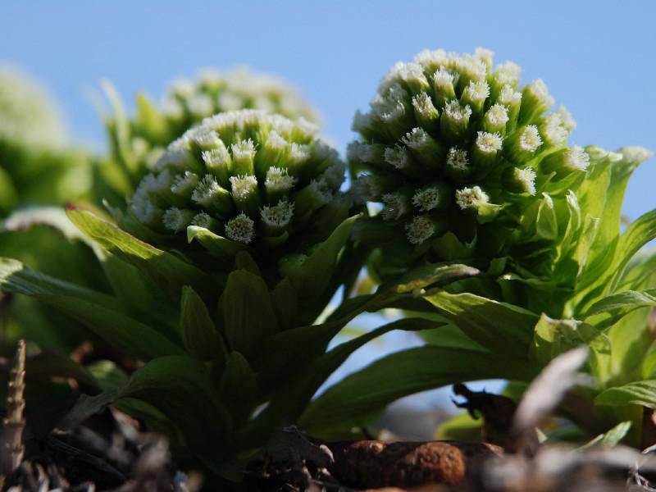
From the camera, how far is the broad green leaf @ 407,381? About 14 in
